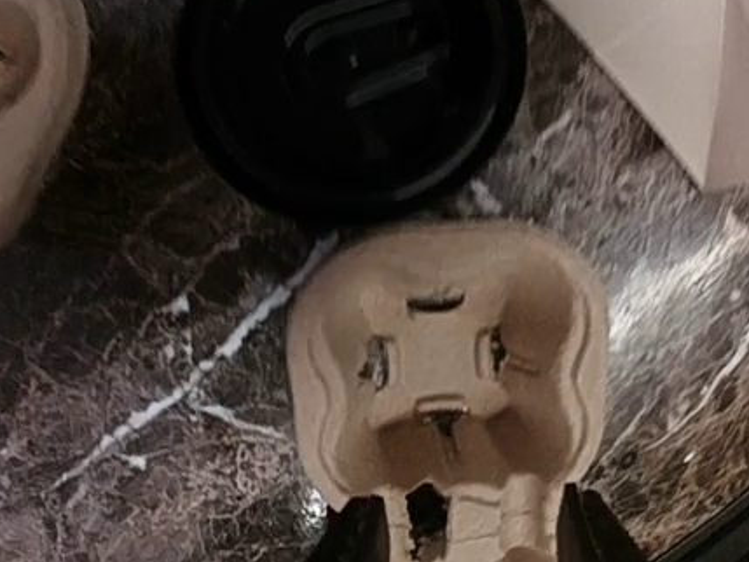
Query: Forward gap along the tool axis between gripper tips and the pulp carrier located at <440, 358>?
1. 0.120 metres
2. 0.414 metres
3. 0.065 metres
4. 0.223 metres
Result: 1.
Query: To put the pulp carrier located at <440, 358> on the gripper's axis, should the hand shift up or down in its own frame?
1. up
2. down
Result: 2.
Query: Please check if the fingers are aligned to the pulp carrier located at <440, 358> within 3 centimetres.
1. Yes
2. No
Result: 2.
